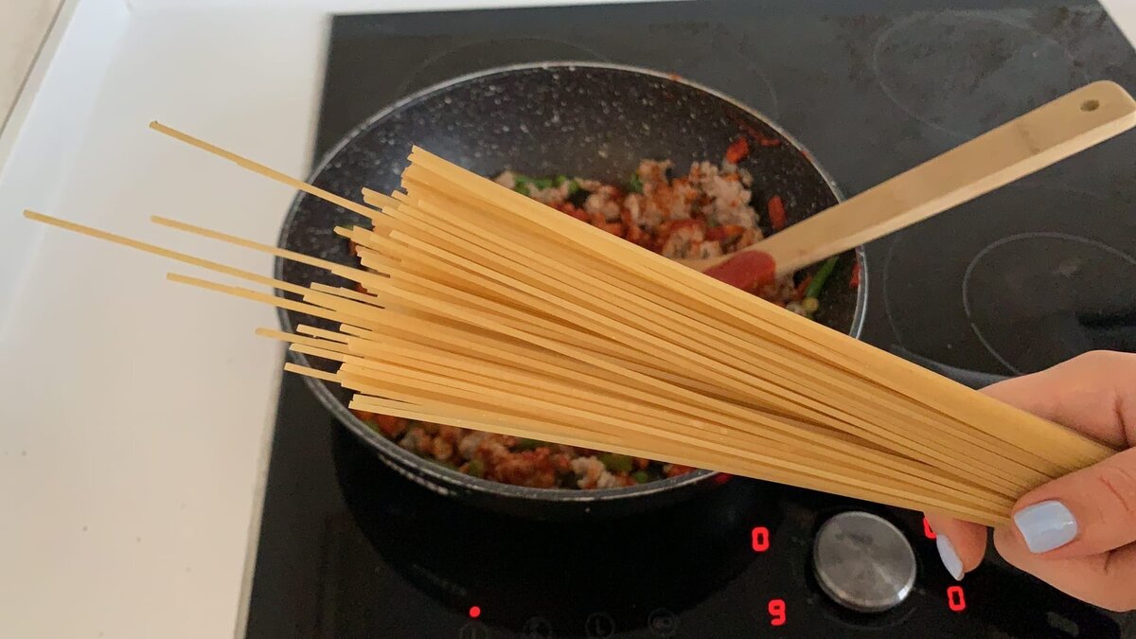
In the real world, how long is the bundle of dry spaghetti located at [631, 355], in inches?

11.3

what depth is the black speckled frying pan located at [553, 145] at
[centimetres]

50.9

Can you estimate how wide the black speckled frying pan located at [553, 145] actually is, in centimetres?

23.5

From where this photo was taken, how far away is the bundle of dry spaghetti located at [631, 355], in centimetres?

29.7

